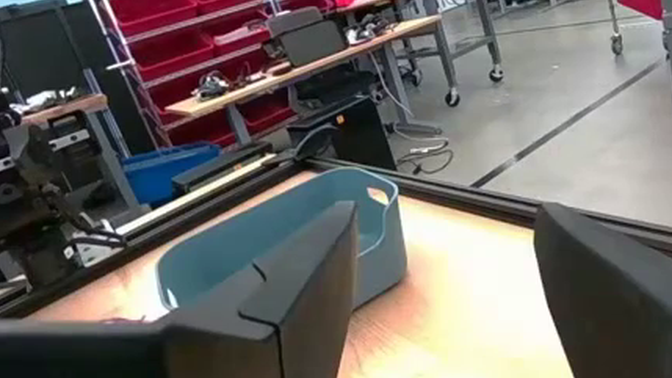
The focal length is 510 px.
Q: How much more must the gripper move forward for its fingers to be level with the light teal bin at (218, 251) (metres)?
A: 0.28 metres.
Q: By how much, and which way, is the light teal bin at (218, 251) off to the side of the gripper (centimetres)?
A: 17 centimetres left.
